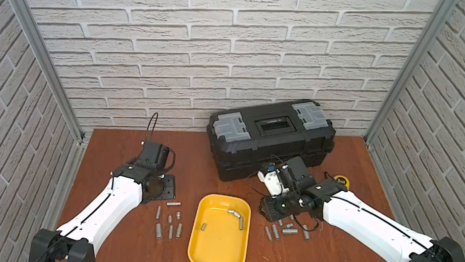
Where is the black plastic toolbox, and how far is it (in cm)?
(244, 142), 97.4 cm
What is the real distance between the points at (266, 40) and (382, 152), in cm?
64.3
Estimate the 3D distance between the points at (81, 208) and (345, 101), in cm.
102.9
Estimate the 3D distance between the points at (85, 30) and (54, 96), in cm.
28.0
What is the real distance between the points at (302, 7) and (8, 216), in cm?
101.4
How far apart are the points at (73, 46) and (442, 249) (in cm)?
107.0
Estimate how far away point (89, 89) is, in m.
1.108
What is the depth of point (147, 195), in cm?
64.1
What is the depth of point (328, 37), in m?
0.953
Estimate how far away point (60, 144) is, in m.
1.145
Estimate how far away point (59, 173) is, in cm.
113.8
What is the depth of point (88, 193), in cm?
106.8
